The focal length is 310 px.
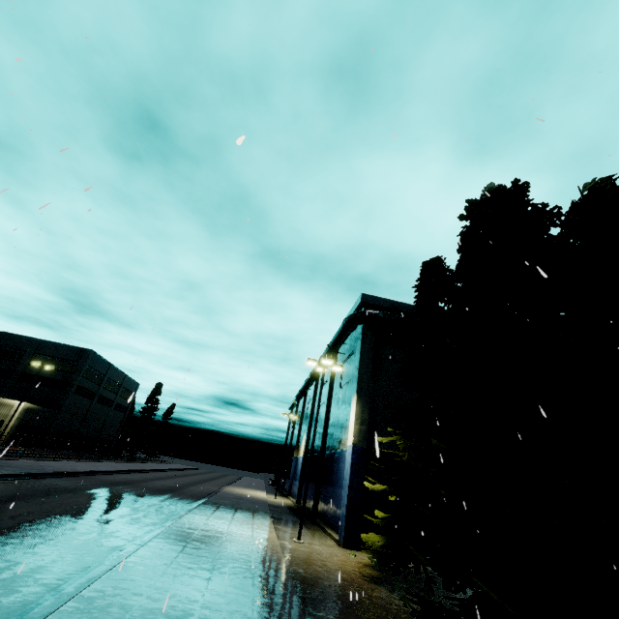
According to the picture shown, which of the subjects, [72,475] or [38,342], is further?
[38,342]

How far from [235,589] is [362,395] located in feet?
45.2

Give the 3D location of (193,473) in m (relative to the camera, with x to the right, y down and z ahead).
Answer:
(-21.86, 31.00, 58.53)

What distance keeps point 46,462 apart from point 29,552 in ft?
89.1

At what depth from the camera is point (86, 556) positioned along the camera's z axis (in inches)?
371

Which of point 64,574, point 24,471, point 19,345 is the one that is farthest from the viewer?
point 19,345

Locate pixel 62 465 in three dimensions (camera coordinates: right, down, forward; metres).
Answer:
(-23.20, 14.67, 29.06)

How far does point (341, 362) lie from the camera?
29750 mm

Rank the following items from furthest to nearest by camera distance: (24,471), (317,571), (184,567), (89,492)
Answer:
(24,471), (89,492), (317,571), (184,567)

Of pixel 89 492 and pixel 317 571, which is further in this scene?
pixel 89 492

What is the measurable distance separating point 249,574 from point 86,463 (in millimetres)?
36009

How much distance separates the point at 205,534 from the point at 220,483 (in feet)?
127

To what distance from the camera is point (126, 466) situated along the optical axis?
41.5 metres

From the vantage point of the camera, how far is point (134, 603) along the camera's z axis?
662 centimetres

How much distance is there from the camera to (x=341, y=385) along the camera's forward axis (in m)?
28.2

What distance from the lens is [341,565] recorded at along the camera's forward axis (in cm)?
1330

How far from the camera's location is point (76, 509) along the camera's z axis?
14977 millimetres

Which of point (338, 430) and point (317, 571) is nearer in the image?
point (317, 571)

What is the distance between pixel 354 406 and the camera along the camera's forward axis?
20484 millimetres

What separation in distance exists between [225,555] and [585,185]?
60.3 feet

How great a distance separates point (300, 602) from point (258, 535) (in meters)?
7.62

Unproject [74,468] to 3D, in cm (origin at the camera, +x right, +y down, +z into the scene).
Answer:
(-2170, 1472, 2864)

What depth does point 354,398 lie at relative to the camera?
822 inches
